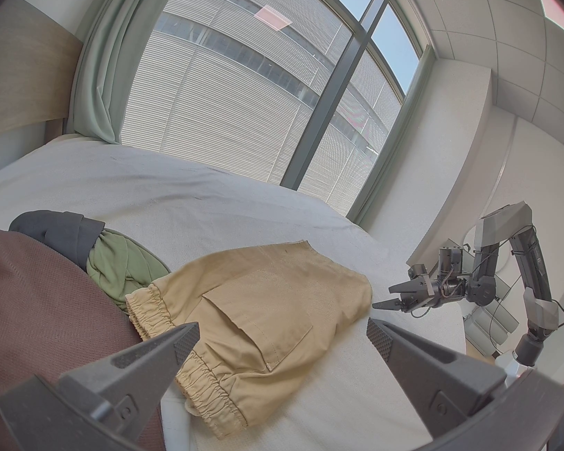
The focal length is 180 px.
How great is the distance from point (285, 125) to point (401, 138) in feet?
4.70

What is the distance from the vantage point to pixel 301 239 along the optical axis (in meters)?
0.59

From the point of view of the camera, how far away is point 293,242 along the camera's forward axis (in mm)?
511

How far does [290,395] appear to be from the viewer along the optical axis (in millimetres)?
151

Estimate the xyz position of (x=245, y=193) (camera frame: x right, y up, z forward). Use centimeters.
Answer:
(-16.2, 14.3, 78.0)

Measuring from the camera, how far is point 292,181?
1500 mm

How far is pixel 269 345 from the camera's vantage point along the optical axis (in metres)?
0.16

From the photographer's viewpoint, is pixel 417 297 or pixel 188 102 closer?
pixel 417 297

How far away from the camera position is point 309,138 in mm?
1388

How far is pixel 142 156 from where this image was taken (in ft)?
2.12

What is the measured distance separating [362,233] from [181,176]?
1089 millimetres

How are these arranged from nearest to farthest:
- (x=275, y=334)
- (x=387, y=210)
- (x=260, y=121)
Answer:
(x=275, y=334) < (x=260, y=121) < (x=387, y=210)

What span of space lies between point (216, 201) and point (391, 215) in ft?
6.48

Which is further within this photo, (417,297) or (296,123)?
(296,123)

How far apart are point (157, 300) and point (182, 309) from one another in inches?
1.09

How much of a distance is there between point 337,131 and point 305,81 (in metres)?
0.53

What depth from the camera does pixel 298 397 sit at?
15.0 cm

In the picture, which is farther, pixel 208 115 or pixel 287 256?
pixel 208 115

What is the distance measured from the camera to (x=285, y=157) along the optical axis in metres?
1.44

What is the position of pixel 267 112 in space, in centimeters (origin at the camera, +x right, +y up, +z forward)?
(-9.8, 81.2, 115.9)

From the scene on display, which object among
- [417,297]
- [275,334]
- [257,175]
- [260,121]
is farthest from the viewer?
[257,175]

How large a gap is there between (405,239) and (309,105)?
1679 millimetres

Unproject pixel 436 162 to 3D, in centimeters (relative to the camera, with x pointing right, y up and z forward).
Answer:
(163.3, 68.2, 148.4)
